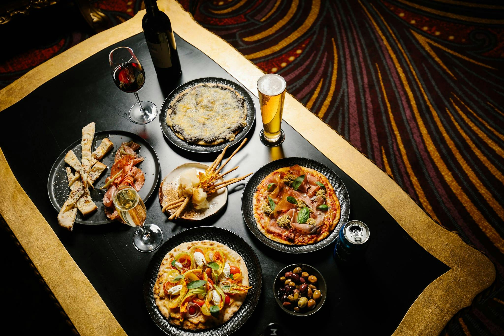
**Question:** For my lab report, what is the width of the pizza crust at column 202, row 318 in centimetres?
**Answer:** 20.2 cm

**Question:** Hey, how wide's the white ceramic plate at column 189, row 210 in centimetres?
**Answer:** 15.6 cm

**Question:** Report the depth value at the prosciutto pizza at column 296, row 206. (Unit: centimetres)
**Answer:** 101.8 cm

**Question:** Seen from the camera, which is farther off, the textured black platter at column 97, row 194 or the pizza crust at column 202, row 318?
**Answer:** the textured black platter

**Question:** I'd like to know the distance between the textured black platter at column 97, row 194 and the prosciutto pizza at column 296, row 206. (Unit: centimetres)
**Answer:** 48.2 cm

